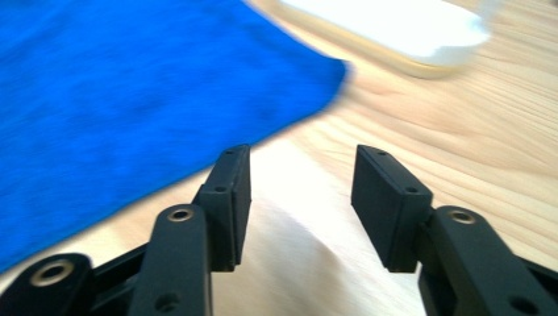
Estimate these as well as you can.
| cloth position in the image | (132, 84) |
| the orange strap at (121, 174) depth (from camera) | No orange strap in this image |
